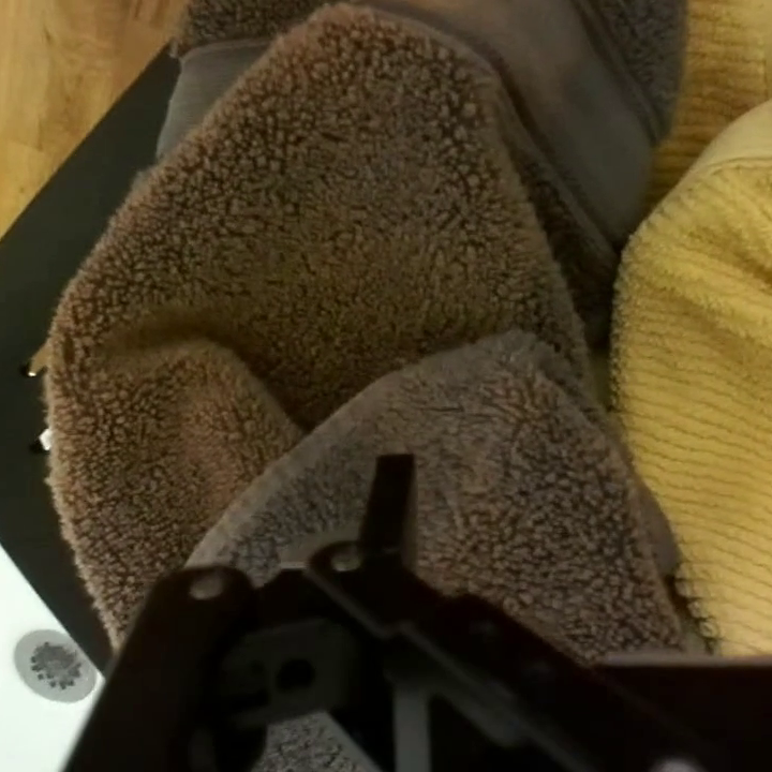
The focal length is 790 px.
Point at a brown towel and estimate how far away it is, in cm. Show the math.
Position in the image: (322, 250)
Opposite edges: (51, 424), (510, 155)
Size in pixels = √((510 − 51)² + (424 − 155)²) = 532 px
True size ≈ 15.3 cm
Distance = focal length × true size ÷ size in pixels = 790 × 15.3 ÷ 532 = 22.7 cm
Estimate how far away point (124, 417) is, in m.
0.231
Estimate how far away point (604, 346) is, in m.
0.286
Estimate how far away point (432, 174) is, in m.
0.214
